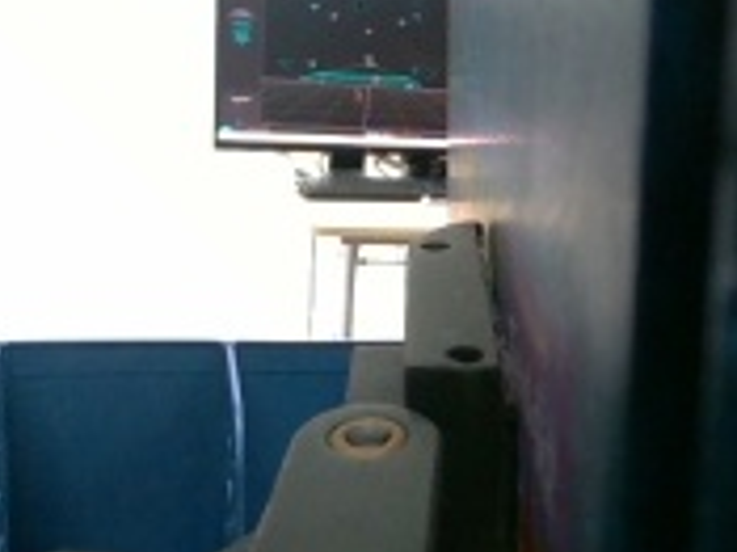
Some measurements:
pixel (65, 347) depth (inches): 14.0
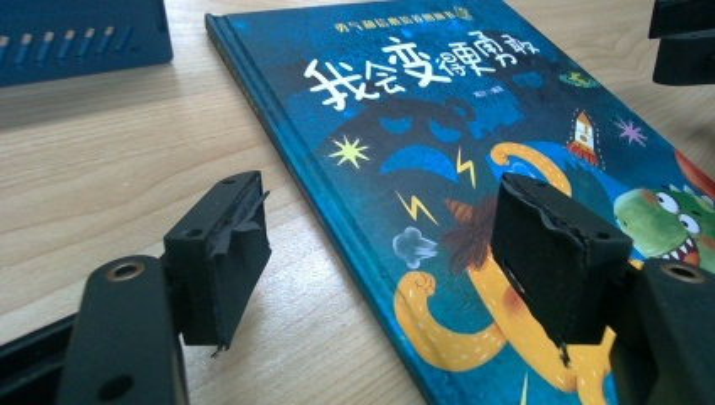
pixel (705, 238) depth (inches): 7.0
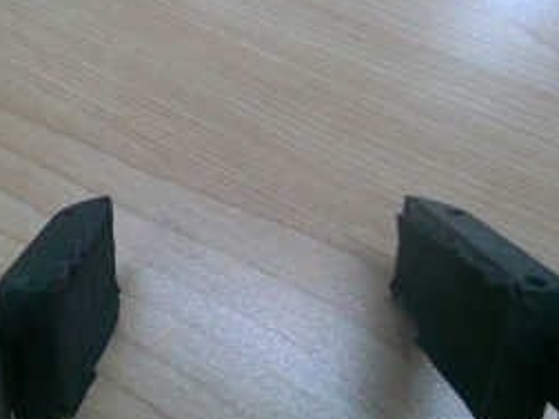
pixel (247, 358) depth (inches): 4.0
